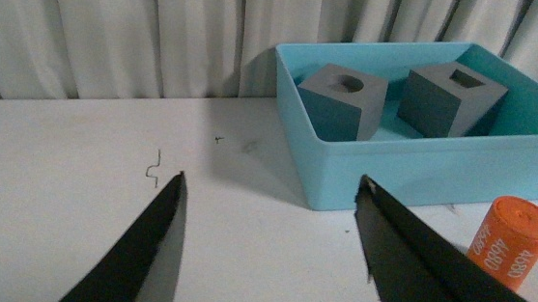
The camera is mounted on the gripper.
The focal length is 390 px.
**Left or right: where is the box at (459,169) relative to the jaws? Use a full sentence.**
To reach the box at (459,169), the hand has to go right.

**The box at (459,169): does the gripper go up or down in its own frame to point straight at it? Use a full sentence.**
For pointing at the box at (459,169), the required vertical shift in the gripper's frame is down.

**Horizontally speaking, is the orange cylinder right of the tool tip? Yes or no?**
Yes.

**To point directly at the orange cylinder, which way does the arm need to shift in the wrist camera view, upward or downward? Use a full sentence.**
Aiming the end effector at the orange cylinder requires, in the camera image, a move down.

